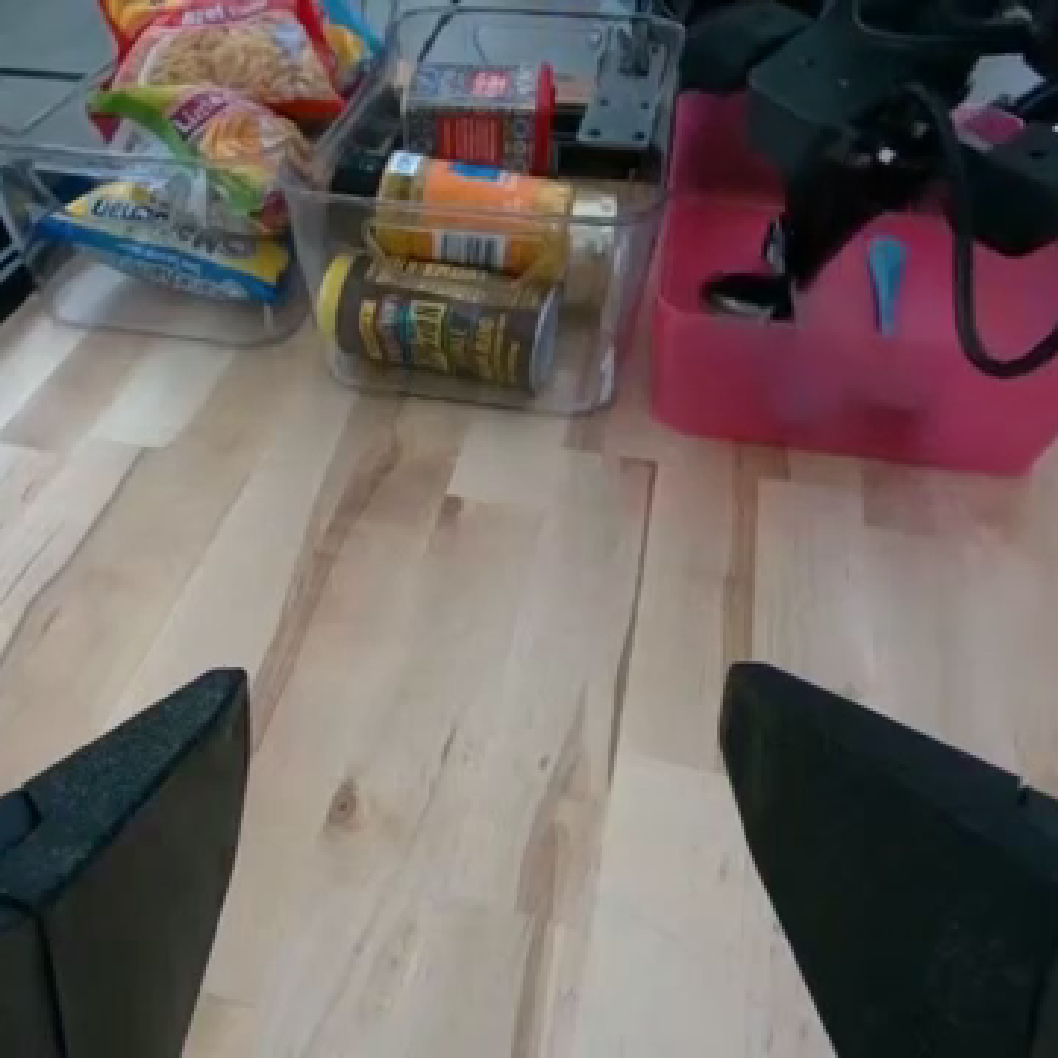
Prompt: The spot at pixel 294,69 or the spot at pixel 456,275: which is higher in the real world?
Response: spot at pixel 294,69

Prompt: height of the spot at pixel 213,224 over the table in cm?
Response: 5.7

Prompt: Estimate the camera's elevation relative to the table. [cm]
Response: 28.4

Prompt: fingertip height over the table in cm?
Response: 19.3

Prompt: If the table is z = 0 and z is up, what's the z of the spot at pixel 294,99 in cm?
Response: 9.6

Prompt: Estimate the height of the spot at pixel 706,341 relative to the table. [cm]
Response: 5.5

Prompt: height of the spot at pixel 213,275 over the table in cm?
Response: 3.0

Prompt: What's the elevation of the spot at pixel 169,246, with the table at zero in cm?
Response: 4.1

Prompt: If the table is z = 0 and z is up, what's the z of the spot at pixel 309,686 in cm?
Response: 0.0

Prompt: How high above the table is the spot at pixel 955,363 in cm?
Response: 5.8

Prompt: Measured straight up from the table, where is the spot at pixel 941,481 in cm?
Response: 0.0

